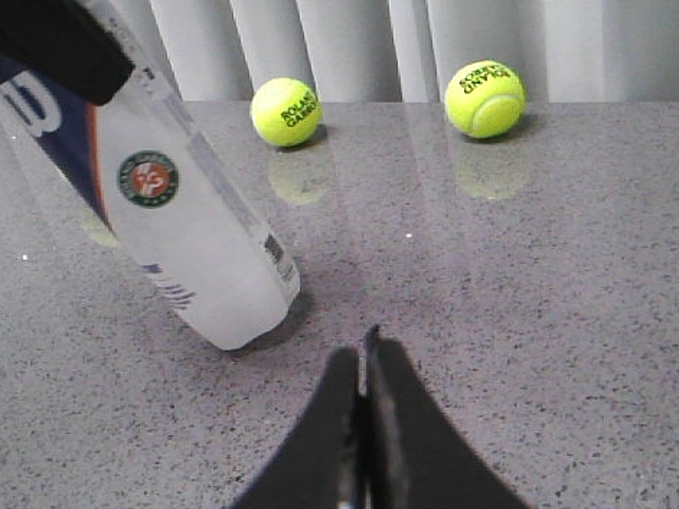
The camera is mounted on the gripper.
Let me know the depth of point (80, 247). Round it.
Answer: Roughly 59 centimeters from the viewpoint.
Between point (431, 250) and point (469, 91), how far is it? Round it.
Answer: ~18 centimeters
Does the camera see point (469, 91) at a greater distance than point (446, 499)?
Answer: yes
What's the camera depth reading for point (229, 400)? Round it.
Answer: Maybe 39 centimeters.
